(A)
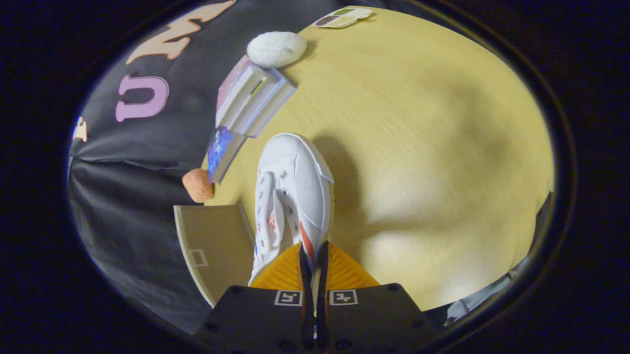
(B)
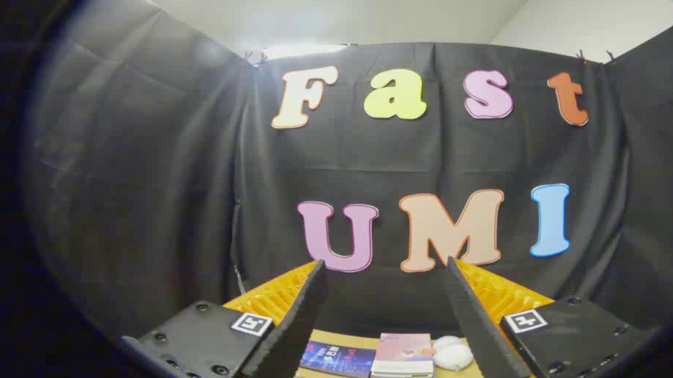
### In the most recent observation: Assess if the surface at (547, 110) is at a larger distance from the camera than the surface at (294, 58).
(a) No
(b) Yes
(a) No

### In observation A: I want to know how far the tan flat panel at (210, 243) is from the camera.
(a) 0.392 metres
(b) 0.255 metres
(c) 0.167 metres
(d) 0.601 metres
(b) 0.255 metres

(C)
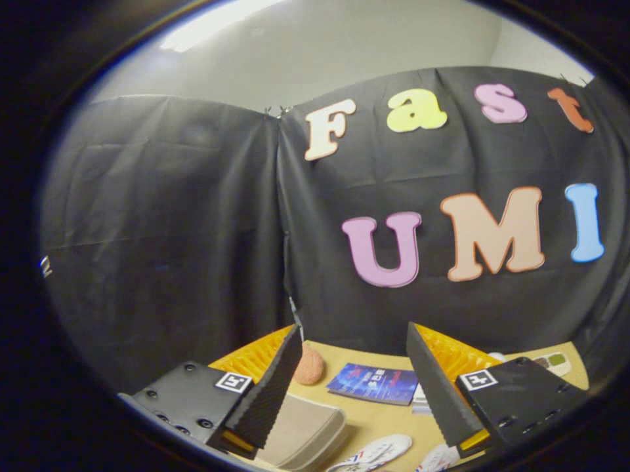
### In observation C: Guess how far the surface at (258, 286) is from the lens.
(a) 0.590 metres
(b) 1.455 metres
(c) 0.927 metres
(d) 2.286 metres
(c) 0.927 metres

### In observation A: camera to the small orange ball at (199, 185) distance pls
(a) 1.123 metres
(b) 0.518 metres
(b) 0.518 metres

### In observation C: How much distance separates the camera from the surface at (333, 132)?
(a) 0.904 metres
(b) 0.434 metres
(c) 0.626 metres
(a) 0.904 metres

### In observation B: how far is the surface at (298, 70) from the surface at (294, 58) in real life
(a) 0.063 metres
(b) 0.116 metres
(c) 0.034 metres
(b) 0.116 metres

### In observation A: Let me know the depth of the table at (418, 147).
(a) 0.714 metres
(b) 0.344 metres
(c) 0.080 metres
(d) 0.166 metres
(d) 0.166 metres

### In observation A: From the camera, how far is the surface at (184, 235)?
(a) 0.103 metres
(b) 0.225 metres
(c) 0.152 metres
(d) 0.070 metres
(b) 0.225 metres

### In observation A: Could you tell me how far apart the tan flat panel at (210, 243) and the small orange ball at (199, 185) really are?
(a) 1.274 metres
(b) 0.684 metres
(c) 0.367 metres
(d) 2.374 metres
(c) 0.367 metres

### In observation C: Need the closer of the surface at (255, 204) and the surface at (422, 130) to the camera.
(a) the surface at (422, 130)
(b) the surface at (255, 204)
(a) the surface at (422, 130)

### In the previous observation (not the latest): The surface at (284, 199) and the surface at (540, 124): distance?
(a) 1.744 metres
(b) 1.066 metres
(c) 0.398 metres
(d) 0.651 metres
(b) 1.066 metres

